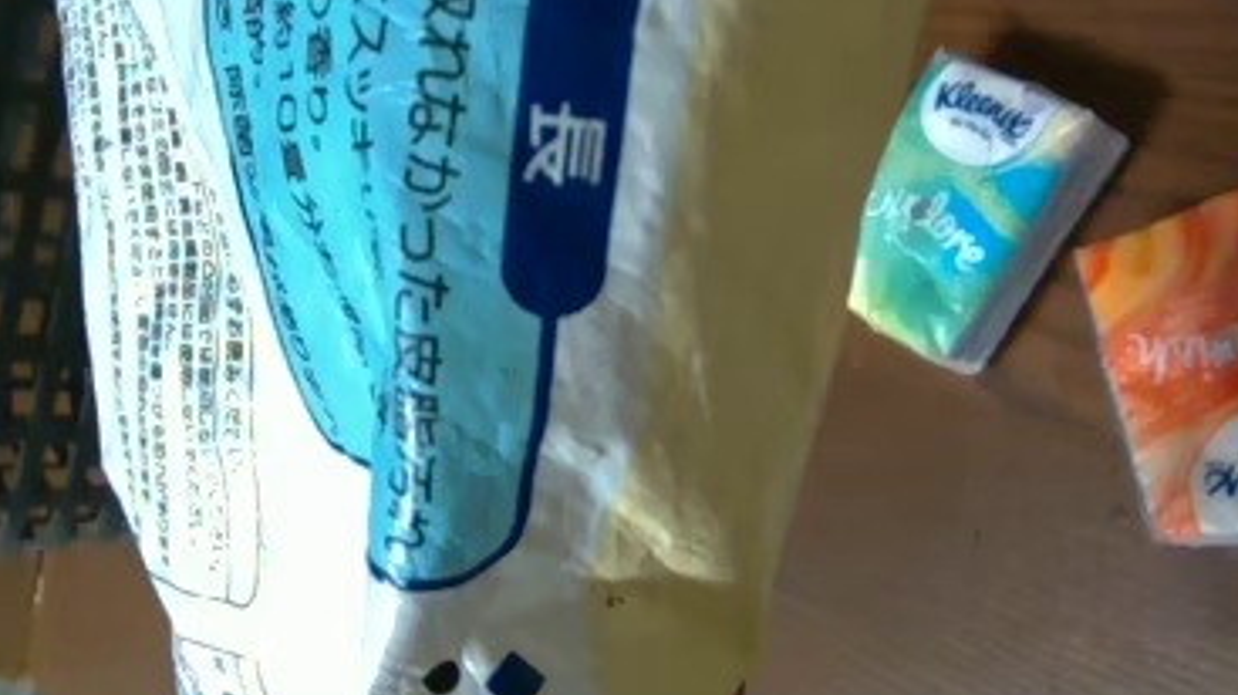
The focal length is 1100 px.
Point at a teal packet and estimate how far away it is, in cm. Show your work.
Position in the image: (1000, 156)
Edges: (894, 336), (1038, 88)
Size in the image = √((1038 - 894)² + (336 - 88)²) = 287 px
Real size ≈ 7.2 cm
Depth = focal length · real size / size in the image = 1100 · 7.2 / 287 = 27.6 cm
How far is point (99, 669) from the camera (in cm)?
80.7
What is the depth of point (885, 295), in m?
0.30
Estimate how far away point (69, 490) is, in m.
0.50
